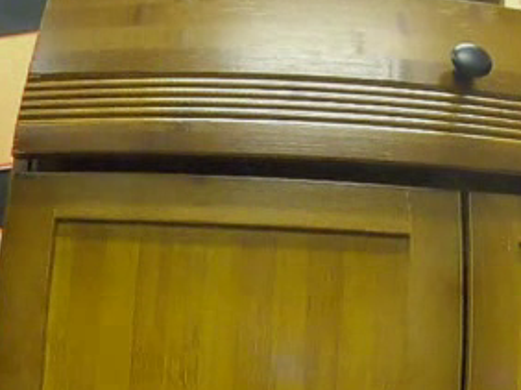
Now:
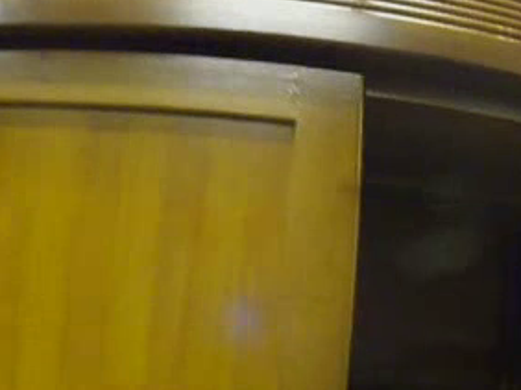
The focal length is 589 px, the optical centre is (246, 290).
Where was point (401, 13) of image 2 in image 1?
[488, 133]
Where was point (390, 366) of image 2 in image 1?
out of view
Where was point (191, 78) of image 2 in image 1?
[321, 199]
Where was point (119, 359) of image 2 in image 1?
out of view
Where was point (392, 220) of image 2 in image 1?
hidden
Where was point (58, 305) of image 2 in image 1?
out of view
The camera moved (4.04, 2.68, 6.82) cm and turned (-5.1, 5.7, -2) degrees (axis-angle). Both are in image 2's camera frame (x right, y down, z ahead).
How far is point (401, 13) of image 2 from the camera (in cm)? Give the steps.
Match in image 1: (488, 133)
Lens distortion: too large to triangulate
Depth by eye: about 26.7 cm
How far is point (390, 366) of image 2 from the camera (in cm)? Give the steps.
Match in image 1: out of view, so can't triangulate
Depth by eye: about 62.9 cm
